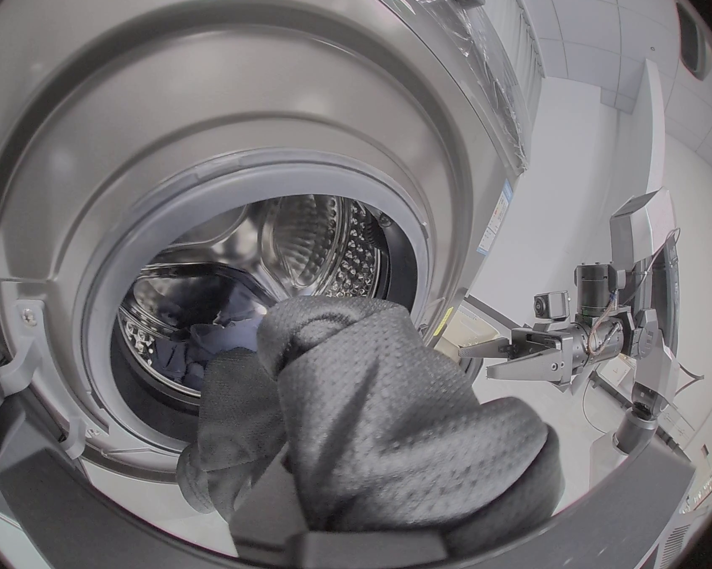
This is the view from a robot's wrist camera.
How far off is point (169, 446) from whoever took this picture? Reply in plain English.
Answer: The camera's distance to point (169, 446) comes out to 0.130 metres.
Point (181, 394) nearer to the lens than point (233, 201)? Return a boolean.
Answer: False
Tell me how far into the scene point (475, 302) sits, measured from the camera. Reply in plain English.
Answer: Point (475, 302) lies at roughly 2.374 metres from the camera.
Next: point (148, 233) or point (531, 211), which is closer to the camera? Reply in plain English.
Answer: Point (148, 233) and point (531, 211) differ in depth, and the closer of them is point (148, 233).
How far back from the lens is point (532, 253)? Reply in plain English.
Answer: The estimated depth of point (532, 253) from the camera is 1.897 metres.
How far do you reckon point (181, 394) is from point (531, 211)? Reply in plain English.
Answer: Straight-line distance, point (181, 394) to point (531, 211): 2.773 metres.
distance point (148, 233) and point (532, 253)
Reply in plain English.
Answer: The segment joining point (148, 233) and point (532, 253) has a length of 2.660 metres.
